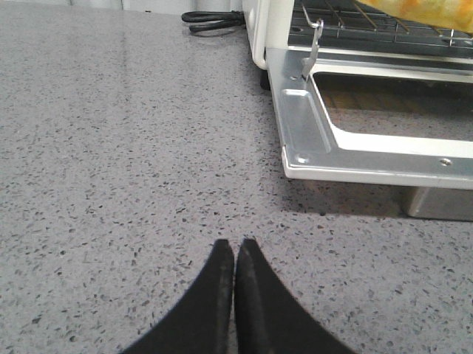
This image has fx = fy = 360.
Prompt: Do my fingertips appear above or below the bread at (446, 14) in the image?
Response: Below.

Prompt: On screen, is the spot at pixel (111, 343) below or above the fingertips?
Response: Below.

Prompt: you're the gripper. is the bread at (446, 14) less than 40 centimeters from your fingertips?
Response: Yes.

